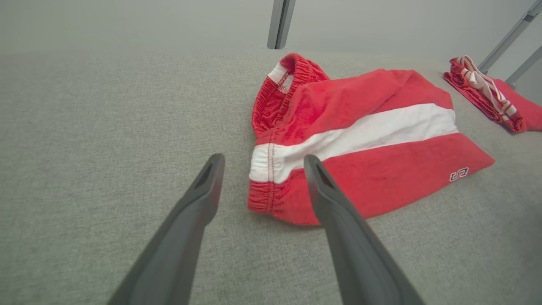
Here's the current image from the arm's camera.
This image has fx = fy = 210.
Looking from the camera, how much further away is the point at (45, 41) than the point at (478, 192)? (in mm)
I'd say 290 mm.
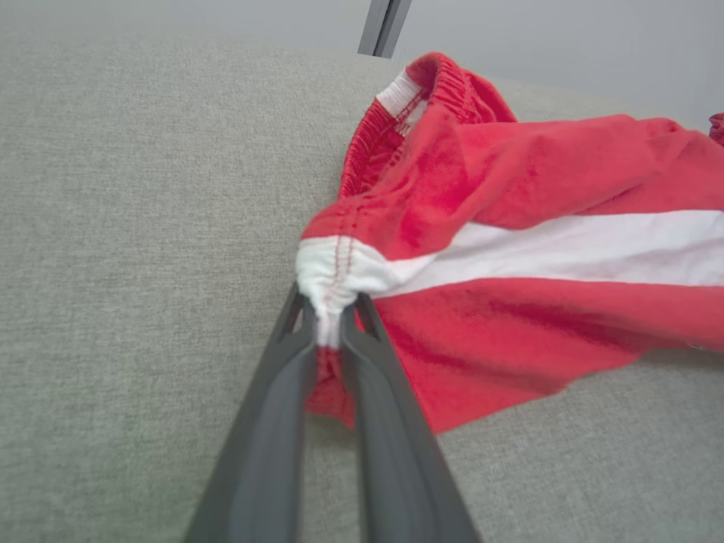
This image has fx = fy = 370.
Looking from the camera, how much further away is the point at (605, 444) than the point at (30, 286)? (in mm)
I'd say 34 mm.
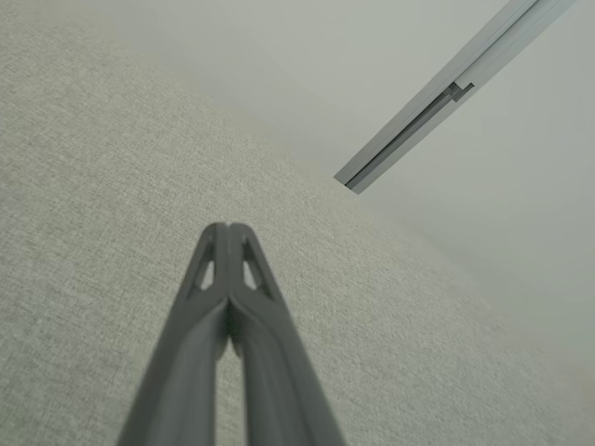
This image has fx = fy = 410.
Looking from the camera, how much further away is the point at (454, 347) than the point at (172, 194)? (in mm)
I'd say 99 mm.
